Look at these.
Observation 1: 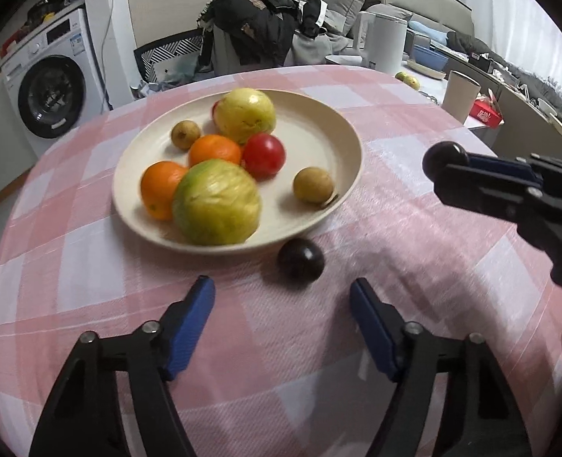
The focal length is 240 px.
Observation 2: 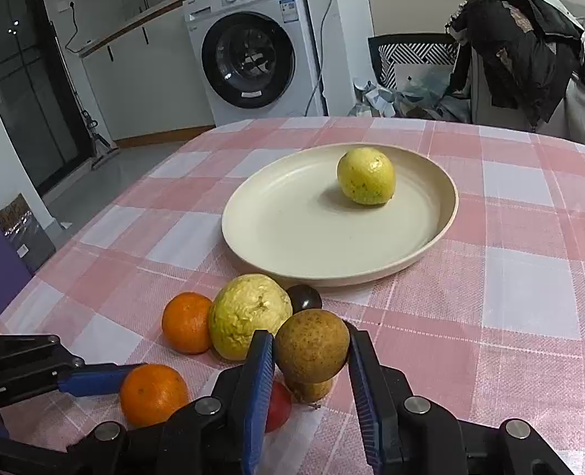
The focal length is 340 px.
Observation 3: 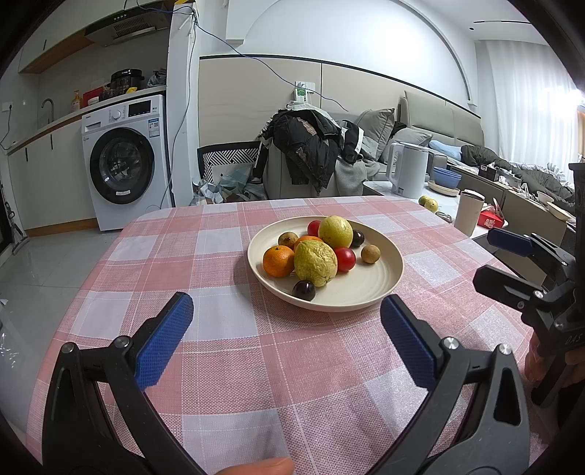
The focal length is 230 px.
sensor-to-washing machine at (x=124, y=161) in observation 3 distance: 128.4cm.
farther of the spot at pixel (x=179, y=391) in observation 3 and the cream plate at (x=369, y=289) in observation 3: The cream plate at (x=369, y=289) in observation 3.
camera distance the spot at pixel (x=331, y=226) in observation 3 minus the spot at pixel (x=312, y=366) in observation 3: 15.6cm.
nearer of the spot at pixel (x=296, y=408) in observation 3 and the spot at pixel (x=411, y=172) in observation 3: The spot at pixel (x=296, y=408) in observation 3.
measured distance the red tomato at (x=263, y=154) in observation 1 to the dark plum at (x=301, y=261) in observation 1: 9.3cm.
